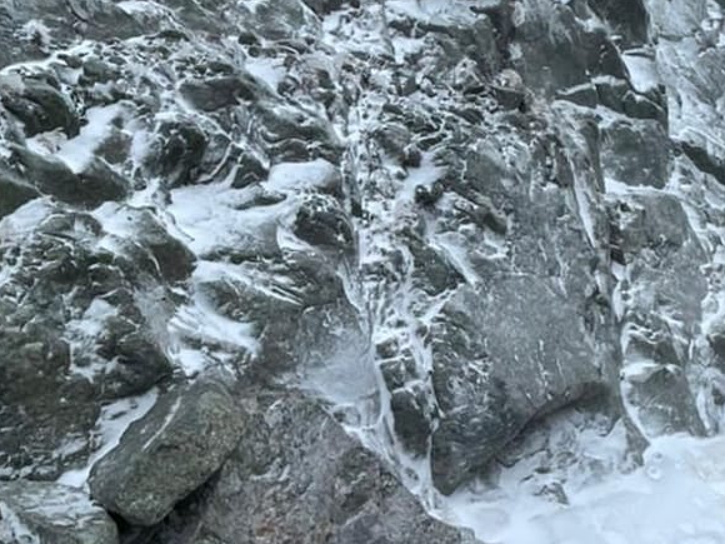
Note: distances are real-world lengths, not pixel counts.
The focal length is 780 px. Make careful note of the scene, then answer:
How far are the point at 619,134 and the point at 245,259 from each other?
6.65 meters

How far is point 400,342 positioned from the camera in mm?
7441

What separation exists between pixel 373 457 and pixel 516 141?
186 inches

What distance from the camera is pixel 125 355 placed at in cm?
613

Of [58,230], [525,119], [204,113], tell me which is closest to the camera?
[58,230]

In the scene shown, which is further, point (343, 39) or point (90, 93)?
point (343, 39)

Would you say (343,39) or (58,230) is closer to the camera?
(58,230)

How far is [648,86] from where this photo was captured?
477 inches

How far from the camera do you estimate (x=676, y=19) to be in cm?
1455

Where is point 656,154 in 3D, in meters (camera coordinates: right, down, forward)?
(4.51, -1.79, 11.47)

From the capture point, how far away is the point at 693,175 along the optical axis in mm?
11832

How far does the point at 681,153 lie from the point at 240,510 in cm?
963

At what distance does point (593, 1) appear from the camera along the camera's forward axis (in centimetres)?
1292

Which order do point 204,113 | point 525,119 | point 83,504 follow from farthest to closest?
point 525,119 > point 204,113 > point 83,504

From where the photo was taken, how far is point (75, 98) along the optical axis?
24.0ft

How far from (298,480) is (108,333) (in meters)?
1.81

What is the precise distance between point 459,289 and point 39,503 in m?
4.27

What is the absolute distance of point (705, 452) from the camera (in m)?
8.40

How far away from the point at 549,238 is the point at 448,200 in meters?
1.34

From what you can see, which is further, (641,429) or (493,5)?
(493,5)

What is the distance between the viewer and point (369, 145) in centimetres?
876

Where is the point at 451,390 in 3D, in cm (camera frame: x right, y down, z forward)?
(86, 112, 720)

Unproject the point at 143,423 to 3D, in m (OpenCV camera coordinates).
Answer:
(-1.51, 1.08, 5.73)
